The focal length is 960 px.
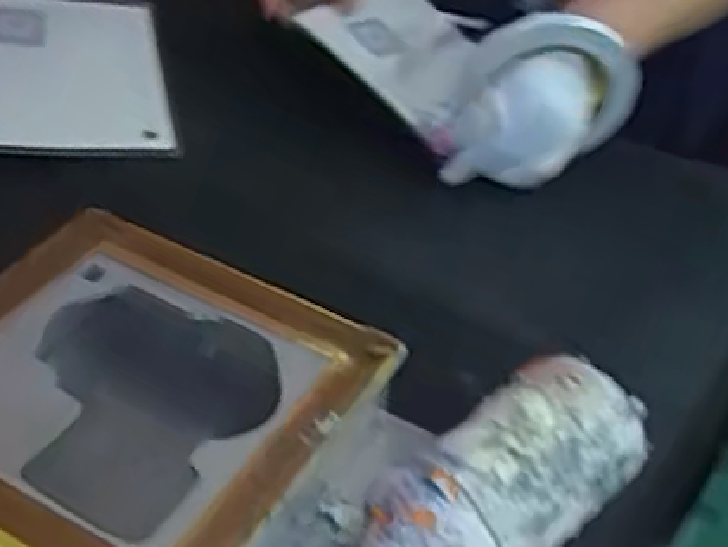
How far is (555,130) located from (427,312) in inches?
5.85

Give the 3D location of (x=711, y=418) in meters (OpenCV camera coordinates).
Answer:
(0.196, 0.082, 0.552)

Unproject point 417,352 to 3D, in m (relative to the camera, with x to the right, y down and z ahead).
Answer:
(0.032, 0.047, 0.573)

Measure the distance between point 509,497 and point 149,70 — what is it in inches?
17.46

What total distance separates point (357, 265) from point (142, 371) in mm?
150

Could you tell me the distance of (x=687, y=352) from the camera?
1.928ft

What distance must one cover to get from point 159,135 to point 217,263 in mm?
191

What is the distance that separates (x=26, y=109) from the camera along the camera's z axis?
653mm

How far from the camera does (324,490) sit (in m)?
0.485

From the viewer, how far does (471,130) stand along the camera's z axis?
645mm

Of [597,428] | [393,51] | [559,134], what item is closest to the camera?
[597,428]

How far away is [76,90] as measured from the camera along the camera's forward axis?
0.676m

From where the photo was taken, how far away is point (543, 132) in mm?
634

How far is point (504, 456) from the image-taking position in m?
0.432

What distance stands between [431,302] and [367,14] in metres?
0.265

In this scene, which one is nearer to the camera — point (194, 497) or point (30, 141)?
point (194, 497)

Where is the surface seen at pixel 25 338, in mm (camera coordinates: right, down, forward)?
(-171, 33, 477)

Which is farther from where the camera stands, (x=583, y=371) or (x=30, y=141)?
(x=30, y=141)

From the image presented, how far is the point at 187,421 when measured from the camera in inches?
22.45

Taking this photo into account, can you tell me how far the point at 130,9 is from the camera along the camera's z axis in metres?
0.739

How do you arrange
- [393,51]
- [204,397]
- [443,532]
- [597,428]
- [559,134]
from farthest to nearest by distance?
[393,51] → [559,134] → [204,397] → [597,428] → [443,532]

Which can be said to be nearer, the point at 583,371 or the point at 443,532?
the point at 443,532

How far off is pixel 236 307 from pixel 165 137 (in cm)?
22.1
